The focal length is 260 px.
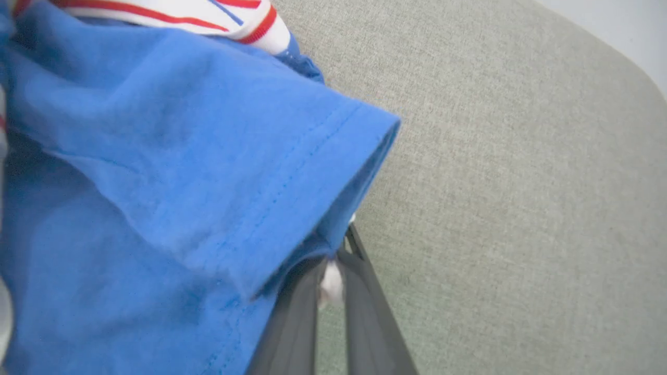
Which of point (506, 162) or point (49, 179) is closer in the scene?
point (49, 179)

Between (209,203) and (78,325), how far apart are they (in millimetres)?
81

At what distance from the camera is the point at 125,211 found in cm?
10.1

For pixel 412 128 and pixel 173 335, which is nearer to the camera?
pixel 173 335

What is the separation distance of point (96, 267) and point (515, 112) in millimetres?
263

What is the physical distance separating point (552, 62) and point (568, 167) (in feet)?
0.333

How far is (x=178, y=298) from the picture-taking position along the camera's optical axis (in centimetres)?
10.7

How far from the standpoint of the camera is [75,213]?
4.28 inches

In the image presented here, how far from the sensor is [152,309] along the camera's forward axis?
4.16 inches

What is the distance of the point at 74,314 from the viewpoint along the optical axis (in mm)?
100

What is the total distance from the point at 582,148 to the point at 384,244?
0.186 meters

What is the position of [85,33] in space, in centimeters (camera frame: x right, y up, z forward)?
(-10.3, 6.4, 10.1)

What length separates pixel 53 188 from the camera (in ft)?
0.358

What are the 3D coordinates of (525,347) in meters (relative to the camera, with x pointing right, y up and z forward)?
(0.112, -0.093, 0.144)

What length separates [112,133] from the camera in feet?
0.320

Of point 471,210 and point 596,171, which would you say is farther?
point 596,171

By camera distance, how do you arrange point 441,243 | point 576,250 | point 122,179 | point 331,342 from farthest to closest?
point 576,250 → point 441,243 → point 331,342 → point 122,179

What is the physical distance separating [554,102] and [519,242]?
0.128 metres

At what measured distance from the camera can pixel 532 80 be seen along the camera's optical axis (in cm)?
20.1

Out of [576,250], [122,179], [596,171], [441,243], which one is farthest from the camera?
[596,171]

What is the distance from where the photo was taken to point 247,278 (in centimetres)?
7.6

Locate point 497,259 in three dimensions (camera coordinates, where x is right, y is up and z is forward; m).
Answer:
(0.099, -0.044, 0.152)

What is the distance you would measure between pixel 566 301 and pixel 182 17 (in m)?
0.275
